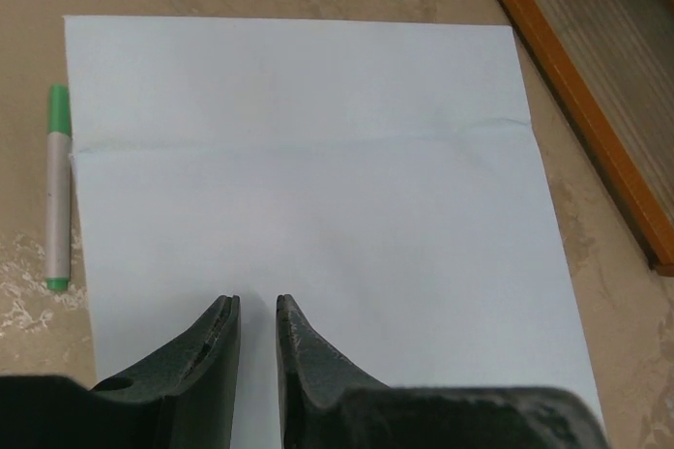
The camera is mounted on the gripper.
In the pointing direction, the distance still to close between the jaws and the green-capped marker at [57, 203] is 9 centimetres.
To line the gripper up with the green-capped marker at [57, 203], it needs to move 12 centimetres to the left.
